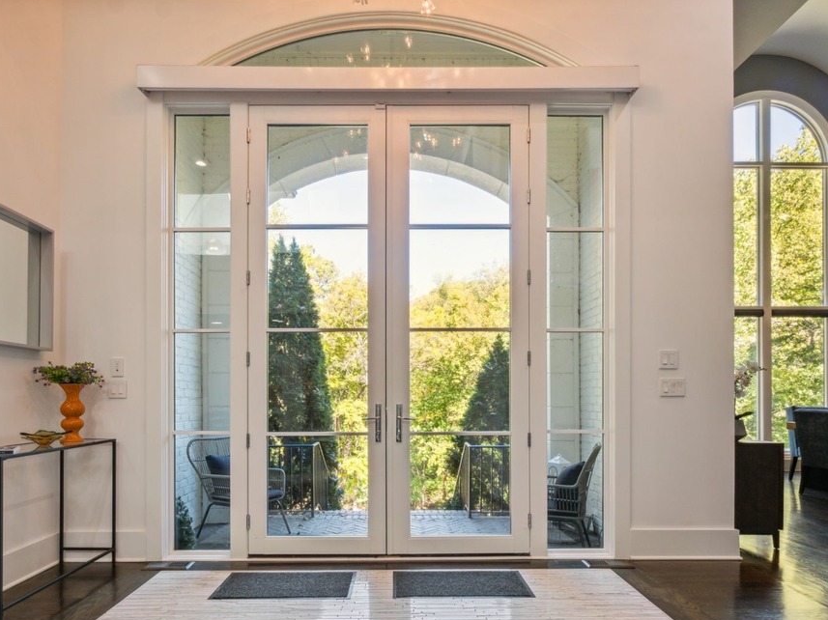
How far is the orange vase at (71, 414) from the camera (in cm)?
356.8
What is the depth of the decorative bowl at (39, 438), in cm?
322.1
